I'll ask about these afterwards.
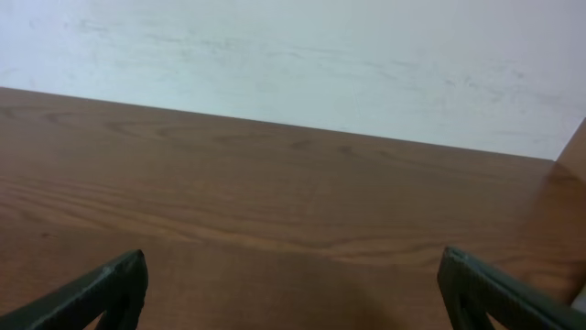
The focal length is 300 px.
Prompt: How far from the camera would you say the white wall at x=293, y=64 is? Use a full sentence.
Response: In camera coordinates, the white wall at x=293, y=64 has a depth of 22.0 inches.

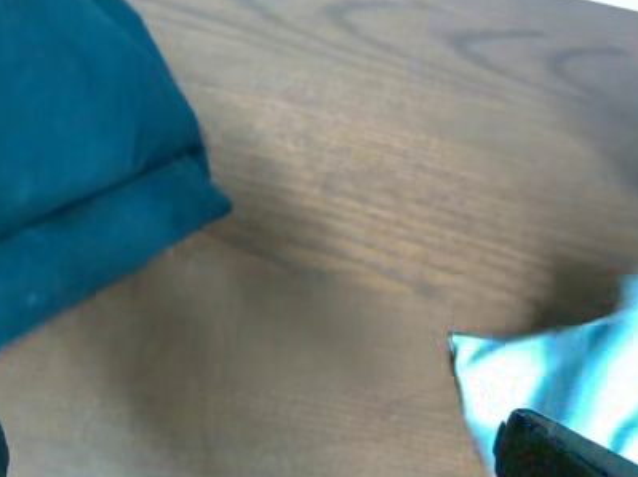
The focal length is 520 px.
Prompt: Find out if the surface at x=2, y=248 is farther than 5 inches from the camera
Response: Yes

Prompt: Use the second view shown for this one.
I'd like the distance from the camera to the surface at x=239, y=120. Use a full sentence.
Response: The z-distance from the camera to the surface at x=239, y=120 is 15.0 inches.

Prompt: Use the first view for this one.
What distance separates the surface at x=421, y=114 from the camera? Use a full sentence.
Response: The range from the camera to the surface at x=421, y=114 is 23.2 inches.

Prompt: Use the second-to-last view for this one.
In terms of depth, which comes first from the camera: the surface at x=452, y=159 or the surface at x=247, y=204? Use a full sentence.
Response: Out of the surface at x=452, y=159 and the surface at x=247, y=204, closest to the camera is the surface at x=247, y=204.

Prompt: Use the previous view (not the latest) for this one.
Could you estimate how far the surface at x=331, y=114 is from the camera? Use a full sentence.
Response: In camera coordinates, the surface at x=331, y=114 has a depth of 23.7 inches.

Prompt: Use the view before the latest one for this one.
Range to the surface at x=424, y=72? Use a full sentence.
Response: Looking through the camera, the surface at x=424, y=72 is about 21.7 inches away.

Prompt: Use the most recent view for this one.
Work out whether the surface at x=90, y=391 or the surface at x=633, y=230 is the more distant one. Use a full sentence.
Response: Measured from the camera, the farther of the surface at x=90, y=391 and the surface at x=633, y=230 is the surface at x=633, y=230.

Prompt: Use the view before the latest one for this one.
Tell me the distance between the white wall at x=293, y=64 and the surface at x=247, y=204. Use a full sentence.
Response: The vector from the white wall at x=293, y=64 to the surface at x=247, y=204 has a length of 11.9 inches.

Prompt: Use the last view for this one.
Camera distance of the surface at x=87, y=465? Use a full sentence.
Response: Looking through the camera, the surface at x=87, y=465 is about 10.1 inches away.

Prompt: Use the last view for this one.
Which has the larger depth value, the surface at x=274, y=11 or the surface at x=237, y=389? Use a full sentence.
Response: Of the surface at x=274, y=11 and the surface at x=237, y=389, the camera is farther from the surface at x=274, y=11.

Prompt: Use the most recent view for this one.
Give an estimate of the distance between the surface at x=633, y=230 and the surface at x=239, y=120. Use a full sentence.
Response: The Euclidean distance from the surface at x=633, y=230 to the surface at x=239, y=120 measures 12.4 inches.

